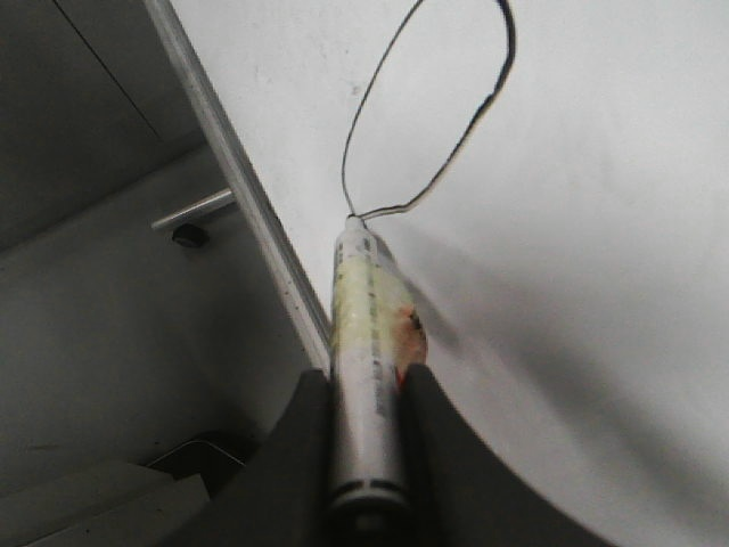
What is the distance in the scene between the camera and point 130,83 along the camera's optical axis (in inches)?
42.02

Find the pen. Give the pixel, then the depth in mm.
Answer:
(361,332), 114 mm

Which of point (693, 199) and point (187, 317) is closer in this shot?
point (693, 199)

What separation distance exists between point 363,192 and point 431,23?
2.41 inches

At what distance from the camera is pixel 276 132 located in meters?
0.243

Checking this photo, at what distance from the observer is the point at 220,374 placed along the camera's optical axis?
1.160 metres

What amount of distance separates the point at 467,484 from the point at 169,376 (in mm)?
1200

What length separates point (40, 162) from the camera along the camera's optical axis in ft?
3.731

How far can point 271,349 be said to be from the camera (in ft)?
3.827

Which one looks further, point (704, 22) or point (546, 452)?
point (546, 452)

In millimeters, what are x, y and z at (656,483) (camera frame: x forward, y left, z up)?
(136, -69, -53)

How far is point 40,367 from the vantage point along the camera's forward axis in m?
1.216

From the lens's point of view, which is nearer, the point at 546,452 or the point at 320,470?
the point at 320,470

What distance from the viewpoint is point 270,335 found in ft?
3.864

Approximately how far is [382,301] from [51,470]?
49.91 inches

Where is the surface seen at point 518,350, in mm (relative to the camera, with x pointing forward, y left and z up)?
(161, -43, -26)

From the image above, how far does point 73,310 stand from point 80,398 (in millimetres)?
197

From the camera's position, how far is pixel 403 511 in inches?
3.02
